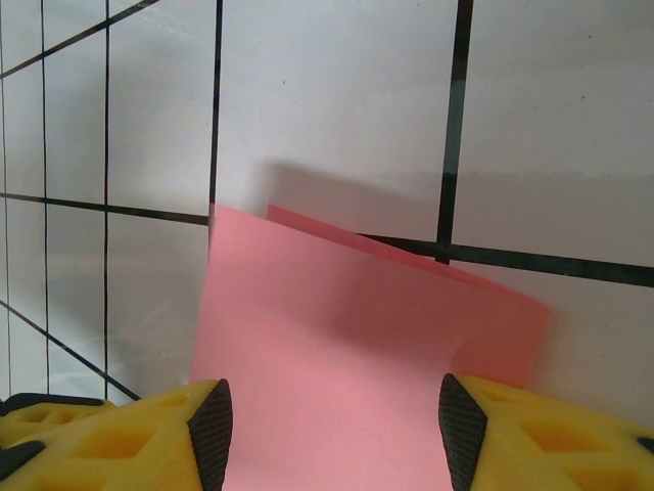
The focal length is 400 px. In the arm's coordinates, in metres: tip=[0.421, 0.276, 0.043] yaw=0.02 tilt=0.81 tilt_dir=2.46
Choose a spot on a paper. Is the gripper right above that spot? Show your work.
Paper: at (334, 340)
Spot straight below the gripper: (390, 373)
Gap right in the picture ≈ -0.019 m
Gap up in the picture ≈ 0.007 m
Picture right, in the arm's axes = (cos(yaw), sin(yaw)) = (cos(0.02), sin(0.02)) = (1.000, 0.020)
Picture up, in the arm's axes = (-sin(yaw), cos(yaw)) = (-0.020, 1.000)
Move = gap right × picture right + gap up × picture up = -0.019 × (1.000, 0.020) + 0.007 × (-0.020, 1.000) = (-0.019, 0.007) m
Goal = tip + move = (0.421, 0.276) + (-0.019, 0.007) = (0.402, 0.283) m
Distance to move = √((-0.019)² + 0.007²) = 0.02025 m
Lined up (within 0.02 m)? 0.02025 ≥ 0.02, so no
